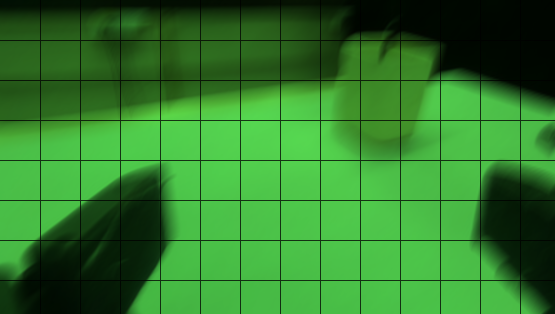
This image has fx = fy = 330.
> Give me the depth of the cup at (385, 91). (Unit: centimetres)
34.2 centimetres
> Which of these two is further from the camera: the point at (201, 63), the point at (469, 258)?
the point at (201, 63)
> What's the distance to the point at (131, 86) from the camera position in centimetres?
141.2 centimetres
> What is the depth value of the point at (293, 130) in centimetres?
41.6 centimetres
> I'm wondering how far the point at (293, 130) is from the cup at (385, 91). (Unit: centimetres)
12.3 centimetres
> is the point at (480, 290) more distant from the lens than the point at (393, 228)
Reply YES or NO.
NO
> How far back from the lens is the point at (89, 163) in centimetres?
33.3 centimetres
